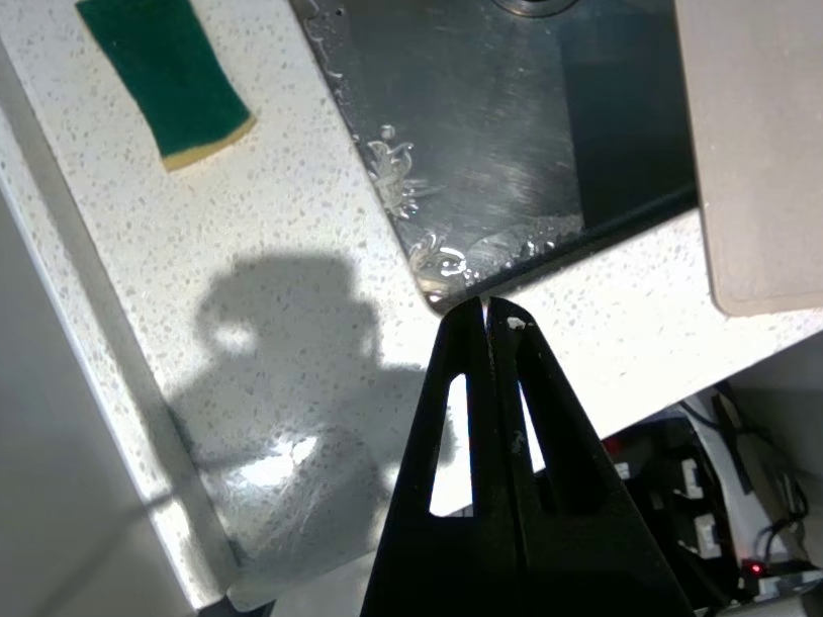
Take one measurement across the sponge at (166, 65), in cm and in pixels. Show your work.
Actual span: about 5.0 cm
Edges: (126, 87), (210, 42)
Span in pixels = sqrt((210 - 126)^2 + (87 - 42)^2) = 95 px
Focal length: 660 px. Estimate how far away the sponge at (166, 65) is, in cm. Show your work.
Depth = focal length * actual span / span in pixels = 660 * 5.0 / 95 = 34.7 cm
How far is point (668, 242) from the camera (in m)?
0.393
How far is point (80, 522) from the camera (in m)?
0.277
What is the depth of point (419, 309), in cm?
37.8
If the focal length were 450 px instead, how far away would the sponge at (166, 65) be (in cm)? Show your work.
Depth = focal length * actual span / span in pixels = 450 * 5.0 / 95 = 23.7 cm
